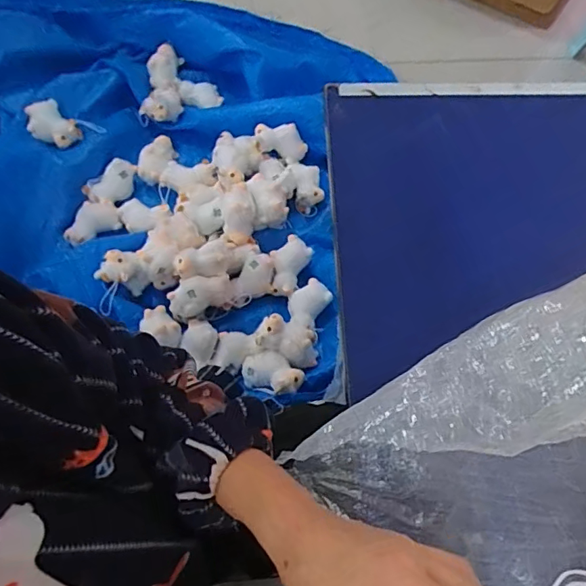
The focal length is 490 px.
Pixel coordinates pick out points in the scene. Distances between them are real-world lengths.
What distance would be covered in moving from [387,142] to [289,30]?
756 millimetres

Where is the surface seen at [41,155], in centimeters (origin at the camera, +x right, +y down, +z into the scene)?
(-50.3, -27.4, 98.5)

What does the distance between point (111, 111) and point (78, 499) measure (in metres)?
0.973

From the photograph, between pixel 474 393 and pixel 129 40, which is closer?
pixel 474 393

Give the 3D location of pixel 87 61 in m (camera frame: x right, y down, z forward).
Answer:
(-0.437, -0.492, 1.048)

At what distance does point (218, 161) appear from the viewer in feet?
3.504

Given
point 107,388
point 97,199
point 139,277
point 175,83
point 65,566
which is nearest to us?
point 65,566

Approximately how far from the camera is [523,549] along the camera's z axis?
346mm

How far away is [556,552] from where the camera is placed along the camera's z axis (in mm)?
344

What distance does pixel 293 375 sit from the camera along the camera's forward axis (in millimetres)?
859

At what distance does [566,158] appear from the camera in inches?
22.68

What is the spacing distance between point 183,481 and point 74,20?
3.449 ft

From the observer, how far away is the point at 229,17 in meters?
1.104

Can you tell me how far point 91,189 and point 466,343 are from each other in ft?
2.960

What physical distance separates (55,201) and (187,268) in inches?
12.86

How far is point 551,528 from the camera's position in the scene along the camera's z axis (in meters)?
0.352

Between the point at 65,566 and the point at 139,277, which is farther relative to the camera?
the point at 139,277

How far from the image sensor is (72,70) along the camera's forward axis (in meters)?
1.022

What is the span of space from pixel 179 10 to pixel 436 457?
1087 mm

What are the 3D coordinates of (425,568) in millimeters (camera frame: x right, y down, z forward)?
(73, 151, 270)

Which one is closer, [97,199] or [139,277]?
[139,277]

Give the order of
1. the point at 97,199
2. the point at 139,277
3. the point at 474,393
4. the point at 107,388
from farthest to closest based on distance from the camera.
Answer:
the point at 97,199 > the point at 139,277 > the point at 474,393 > the point at 107,388

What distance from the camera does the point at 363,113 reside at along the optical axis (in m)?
0.533
